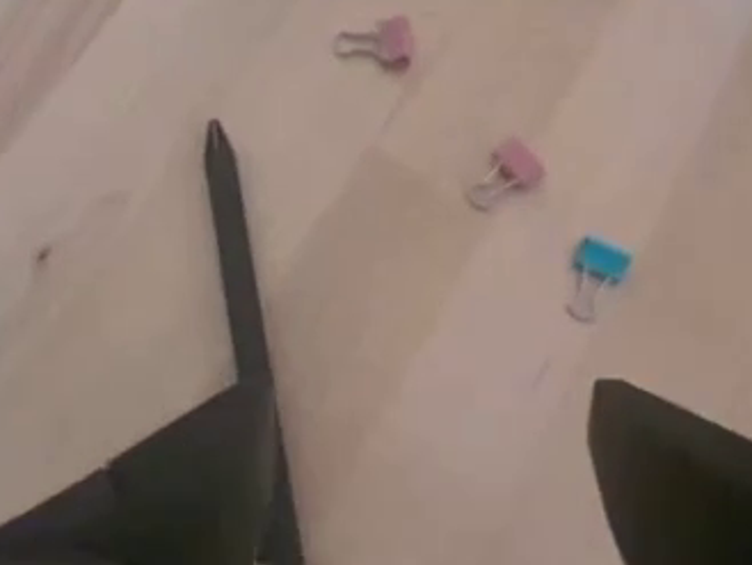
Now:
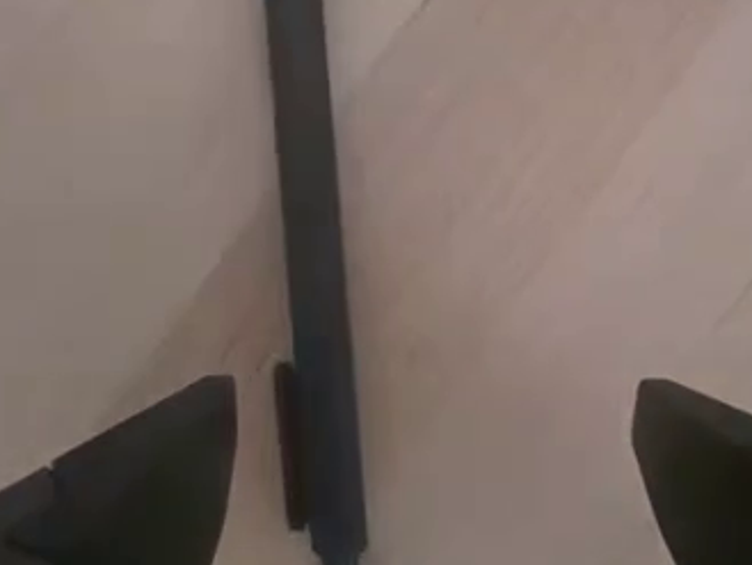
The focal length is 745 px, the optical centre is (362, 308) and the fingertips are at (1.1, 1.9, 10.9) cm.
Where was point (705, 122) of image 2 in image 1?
[488, 287]
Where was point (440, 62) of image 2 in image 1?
[322, 272]
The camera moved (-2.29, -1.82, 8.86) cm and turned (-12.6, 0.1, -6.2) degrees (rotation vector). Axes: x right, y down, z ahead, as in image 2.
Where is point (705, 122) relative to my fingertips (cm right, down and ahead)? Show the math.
Same point in image 1: (488, 287)
Lens distortion: small
With the camera's turn undone = (488, 287) rotated by (12.6, -0.1, 6.2) degrees = (501, 134)
Shift in x = 501 - 705 = -204 px
Pixels from centre = 501 - 362 = 139 px
Depth = (focal length * move right - pixels from centre * move ahead) / shift = (745 * (-2.29) - 139 * 8.86) / (-204) = (-1706.05 - 1231.54) / (-204) = -2937.59 / (-204) = 14.4 cm
Right of the camera = (x - centre x) * depth / focal length = (705 - 362) * 14.4 / 745 = 6.6 cm
Down from the camera = (y - centre y) * depth / focal length = (122 - 308) * 14.4 / 745 = -3.6 cm
Offset = (right, down, depth) - fingertips = (6.6, -3.6, 14.4) - (1.1, 1.9, 10.9) = (5.5, -5.5, 3.5) cm
Is that point where the fingertips would close? no
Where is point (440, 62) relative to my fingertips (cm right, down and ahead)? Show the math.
Same point in image 1: (322, 272)
Lens distortion: small
With the camera's turn undone = (322, 272) rotated by (12.6, -0.1, 6.2) degrees = (333, 99)
Shift in x = 333 - 440 = -107 px
Pixels from centre = 333 - 362 = -29 px
Depth = (focal length * move right - pixels from centre * move ahead) / shift = (745 * (-2.29) - (-29) * 8.86) / (-107) = (-1706.05 - (-256.94)) / (-107) = -1449.11 / (-107) = 13.5 cm
Right of the camera = (x - centre x) * depth / focal length = (440 - 362) * 13.5 / 745 = 1.4 cm
Down from the camera = (y - centre y) * depth / focal length = (62 - 308) * 13.5 / 745 = -4.5 cm
Offset = (right, down, depth) - fingertips = (1.4, -4.5, 13.5) - (1.1, 1.9, 10.9) = (0.3, -6.4, 2.6) cm
Is that point where the fingertips would close? no
